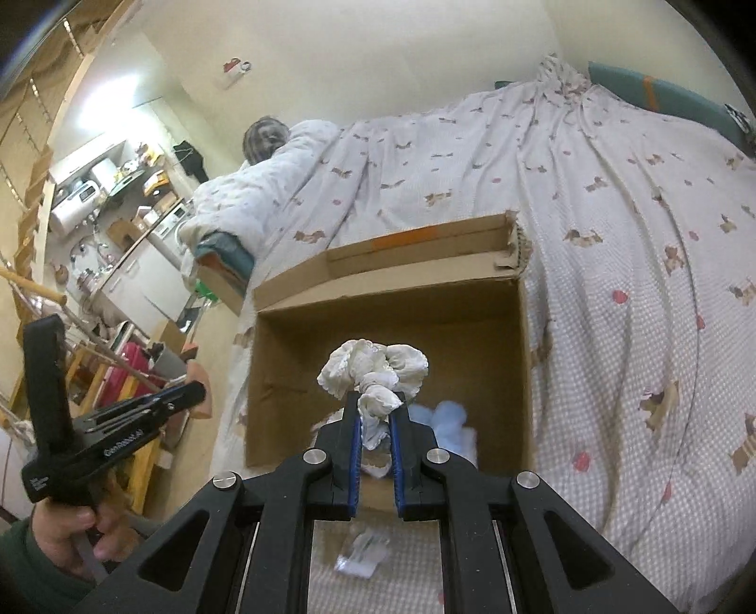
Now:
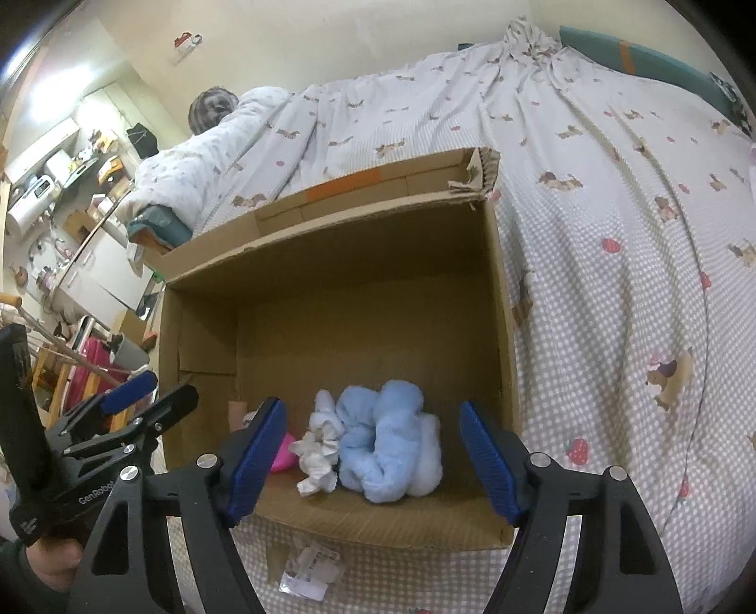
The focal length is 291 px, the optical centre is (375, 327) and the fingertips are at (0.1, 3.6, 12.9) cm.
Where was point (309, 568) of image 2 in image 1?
[362, 550]
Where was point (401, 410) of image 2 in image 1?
[450, 423]
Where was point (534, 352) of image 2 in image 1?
[550, 383]
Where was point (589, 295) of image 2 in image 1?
[598, 339]
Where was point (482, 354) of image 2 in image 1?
[511, 384]
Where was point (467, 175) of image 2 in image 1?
[506, 247]
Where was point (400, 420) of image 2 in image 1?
[448, 430]
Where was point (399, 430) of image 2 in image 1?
[447, 437]
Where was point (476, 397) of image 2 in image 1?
[505, 415]
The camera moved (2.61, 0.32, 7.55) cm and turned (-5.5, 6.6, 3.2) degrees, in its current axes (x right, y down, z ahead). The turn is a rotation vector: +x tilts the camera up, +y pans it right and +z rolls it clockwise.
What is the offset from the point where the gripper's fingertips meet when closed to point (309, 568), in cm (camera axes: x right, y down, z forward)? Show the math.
In image 1: (362, 550)
Lens distortion: too large to triangulate
Estimated depth ≈ 18.0 cm
Right of the camera ≈ -5.6 cm
Down from the camera ≈ 20.6 cm
From the fingertips = (right, down, depth) − fingertips = (-5.6, 20.6, 18.0) − (0.1, 3.6, 12.9) = (-5.7, 17.0, 5.1) cm
Between the fingers? no
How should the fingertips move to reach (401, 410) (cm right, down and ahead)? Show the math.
In image 1: (450, 423)
Lens distortion: too large to triangulate
Estimated depth ≈ 18.2 cm
Right of the camera ≈ 1.7 cm
Down from the camera ≈ 5.4 cm
From the fingertips = (right, down, depth) − fingertips = (1.7, 5.4, 18.2) − (0.1, 3.6, 12.9) = (1.6, 1.8, 5.3) cm
Between the fingers? no
